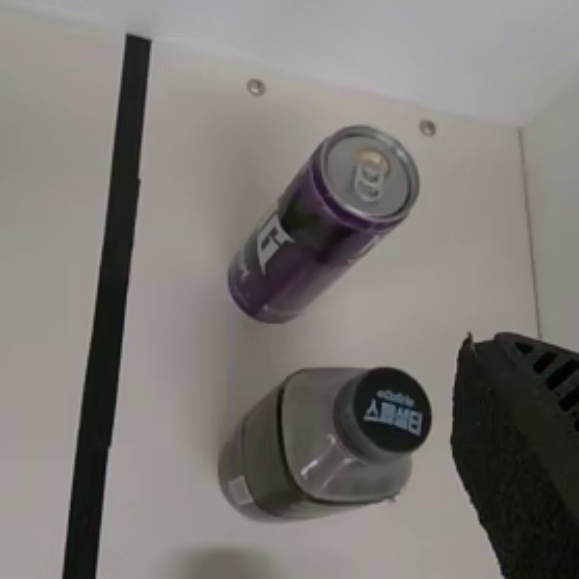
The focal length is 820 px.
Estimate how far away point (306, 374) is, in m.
0.395
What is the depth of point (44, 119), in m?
0.533
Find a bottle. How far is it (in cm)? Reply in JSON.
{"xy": [328, 443], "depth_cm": 36.5}
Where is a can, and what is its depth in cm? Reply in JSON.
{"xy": [355, 185], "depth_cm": 40.3}
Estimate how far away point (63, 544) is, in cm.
44.7
